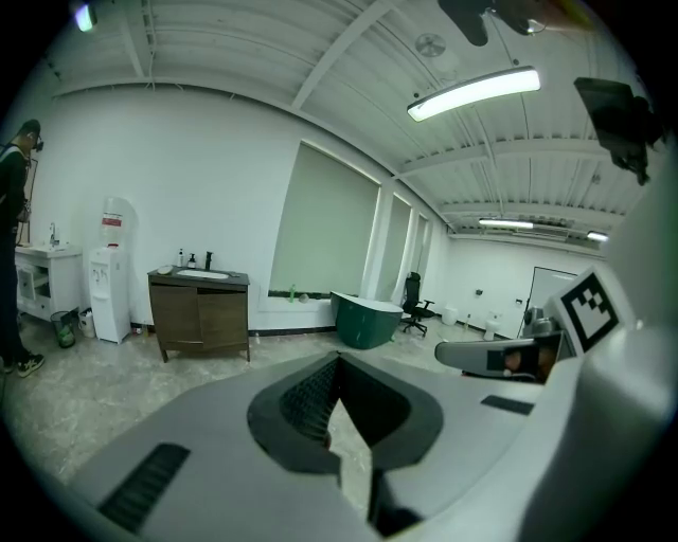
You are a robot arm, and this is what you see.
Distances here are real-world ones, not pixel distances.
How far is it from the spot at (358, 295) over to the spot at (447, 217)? Around 3.19 m.
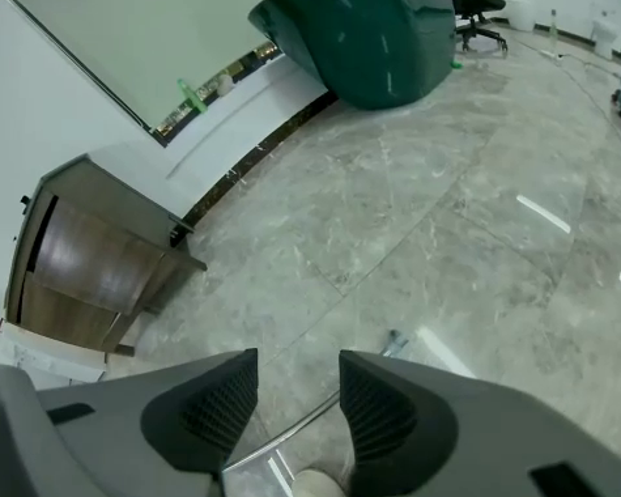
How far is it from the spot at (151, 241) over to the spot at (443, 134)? Around 1.26 m.
